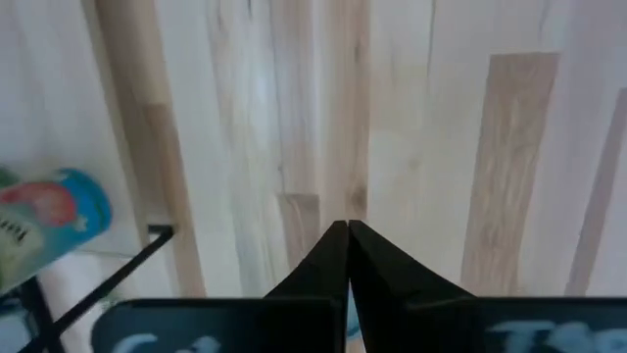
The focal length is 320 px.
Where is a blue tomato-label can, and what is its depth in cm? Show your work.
Location: (55, 207)
Endpoints: (16, 184), (60, 255)
Size in pixels = sqrt((60 - 16)^2 + (255 - 184)^2) = 84 px
Actual size: about 6.0 cm
Depth = focal length * actual size / size in pixels = 320 * 6.0 / 84 = 22.9 cm
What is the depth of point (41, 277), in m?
0.385
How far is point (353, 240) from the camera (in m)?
0.089
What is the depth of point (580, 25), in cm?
21.7
